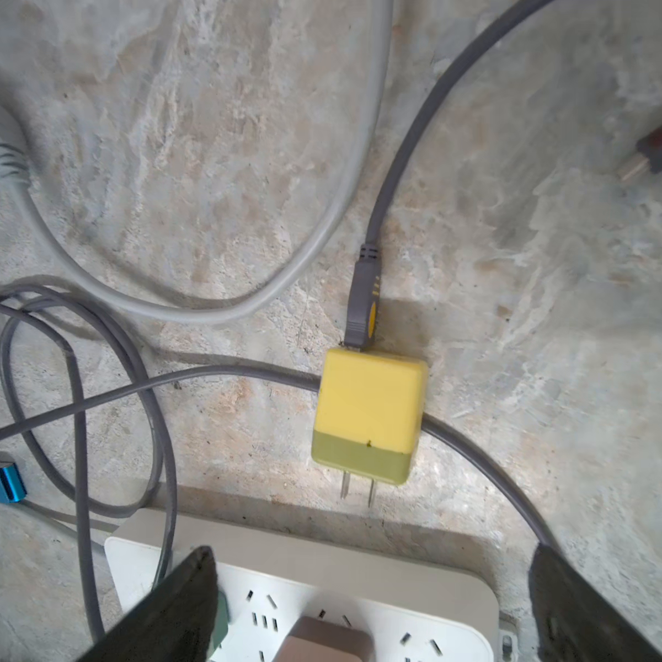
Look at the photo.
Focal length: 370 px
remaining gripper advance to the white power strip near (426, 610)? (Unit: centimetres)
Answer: 3.9
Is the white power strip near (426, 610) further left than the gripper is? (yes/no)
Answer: No
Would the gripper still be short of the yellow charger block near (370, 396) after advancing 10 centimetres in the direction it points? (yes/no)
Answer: No
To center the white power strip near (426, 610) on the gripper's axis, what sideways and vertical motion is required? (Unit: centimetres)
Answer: right: 2.6, then down: 8.4
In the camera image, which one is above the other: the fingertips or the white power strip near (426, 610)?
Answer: The fingertips
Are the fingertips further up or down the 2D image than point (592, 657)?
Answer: Up
